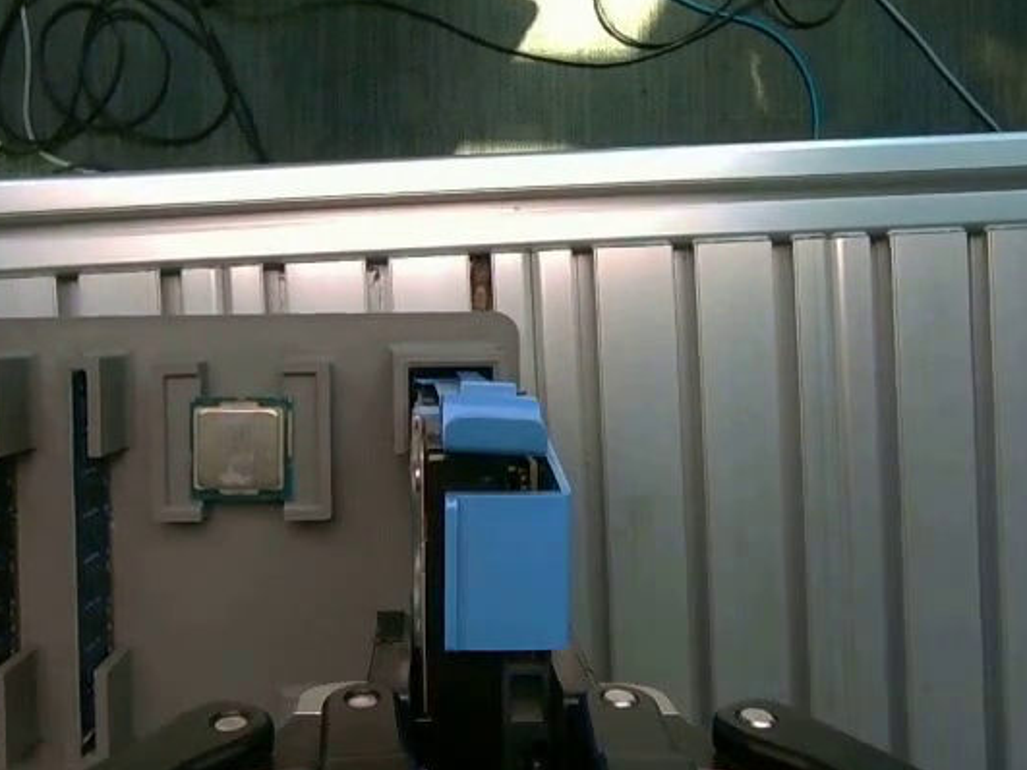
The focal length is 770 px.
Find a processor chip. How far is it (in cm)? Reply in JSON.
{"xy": [238, 457], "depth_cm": 27.5}
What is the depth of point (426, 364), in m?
0.268
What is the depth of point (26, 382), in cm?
28.0
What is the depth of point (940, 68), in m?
1.147
